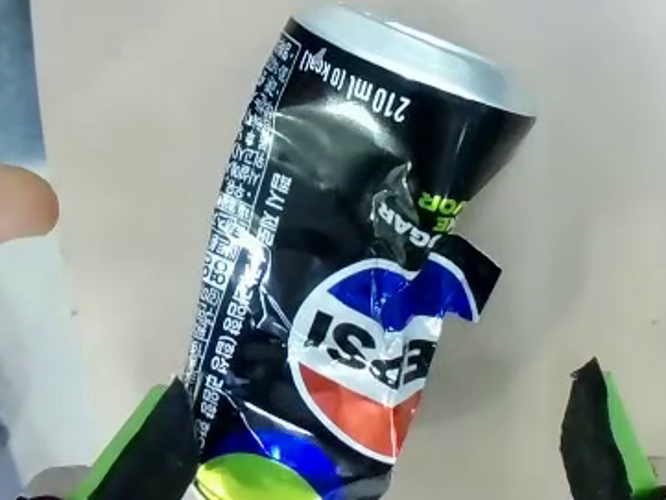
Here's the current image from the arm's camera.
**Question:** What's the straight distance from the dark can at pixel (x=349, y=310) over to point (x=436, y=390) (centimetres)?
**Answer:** 6.0 cm

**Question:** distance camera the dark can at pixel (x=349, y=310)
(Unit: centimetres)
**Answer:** 12.7 cm

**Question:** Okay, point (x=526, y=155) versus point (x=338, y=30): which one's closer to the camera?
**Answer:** Point (x=338, y=30)

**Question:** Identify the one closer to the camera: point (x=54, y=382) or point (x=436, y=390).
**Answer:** Point (x=436, y=390)

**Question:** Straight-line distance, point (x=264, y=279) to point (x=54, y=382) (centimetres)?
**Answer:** 142.4 cm

